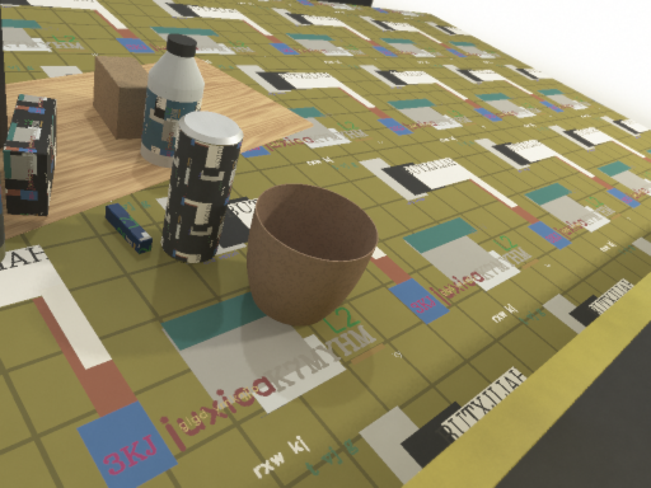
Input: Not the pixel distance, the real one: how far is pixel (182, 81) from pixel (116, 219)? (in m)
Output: Roughly 0.165 meters.
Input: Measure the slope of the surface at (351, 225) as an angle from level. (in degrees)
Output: Roughly 88°.
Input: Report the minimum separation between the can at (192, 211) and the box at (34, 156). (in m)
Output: Roughly 0.103 meters.
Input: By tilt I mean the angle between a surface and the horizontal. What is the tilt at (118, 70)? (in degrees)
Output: Roughly 0°.
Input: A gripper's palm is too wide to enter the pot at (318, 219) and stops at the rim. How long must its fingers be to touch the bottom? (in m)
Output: Roughly 0.088 meters.
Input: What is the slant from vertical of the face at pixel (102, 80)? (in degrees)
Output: Roughly 0°.
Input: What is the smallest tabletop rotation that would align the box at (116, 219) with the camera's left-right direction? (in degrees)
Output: Roughly 43°.
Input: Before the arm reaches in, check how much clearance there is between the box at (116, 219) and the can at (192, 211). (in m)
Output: Roughly 0.009 meters.
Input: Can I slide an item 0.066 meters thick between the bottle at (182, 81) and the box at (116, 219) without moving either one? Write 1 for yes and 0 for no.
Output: 1
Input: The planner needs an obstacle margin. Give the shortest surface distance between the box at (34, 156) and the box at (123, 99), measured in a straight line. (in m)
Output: Roughly 0.078 meters.
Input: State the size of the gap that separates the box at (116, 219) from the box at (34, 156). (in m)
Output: Roughly 0.049 meters.
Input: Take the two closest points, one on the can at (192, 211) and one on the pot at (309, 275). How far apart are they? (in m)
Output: Roughly 0.029 meters.
